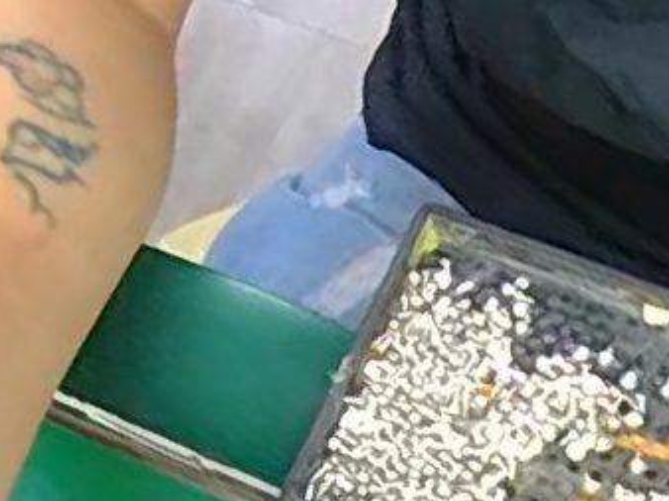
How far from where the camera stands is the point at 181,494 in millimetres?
300

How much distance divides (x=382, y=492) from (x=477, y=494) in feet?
0.077

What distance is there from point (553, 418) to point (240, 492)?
0.279ft

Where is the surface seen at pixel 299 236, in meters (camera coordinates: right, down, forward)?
(-0.015, -0.005, 0.496)

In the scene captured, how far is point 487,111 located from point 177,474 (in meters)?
0.215

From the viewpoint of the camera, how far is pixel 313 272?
1.586ft

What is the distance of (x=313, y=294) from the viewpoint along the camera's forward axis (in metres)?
0.478

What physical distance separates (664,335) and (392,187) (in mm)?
215

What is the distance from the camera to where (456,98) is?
0.470 meters

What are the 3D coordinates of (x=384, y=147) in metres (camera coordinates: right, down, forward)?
(0.022, -0.044, 0.499)

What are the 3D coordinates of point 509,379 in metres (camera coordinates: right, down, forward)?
(0.045, 0.033, 0.287)

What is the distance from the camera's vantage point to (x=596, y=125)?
1.361ft

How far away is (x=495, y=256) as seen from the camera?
0.301 metres

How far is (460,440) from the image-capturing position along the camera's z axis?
0.918ft

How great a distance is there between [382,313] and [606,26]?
111 mm

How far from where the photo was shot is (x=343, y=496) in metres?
0.275

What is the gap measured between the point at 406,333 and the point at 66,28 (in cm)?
11.2

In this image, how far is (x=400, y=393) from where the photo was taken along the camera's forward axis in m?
0.286
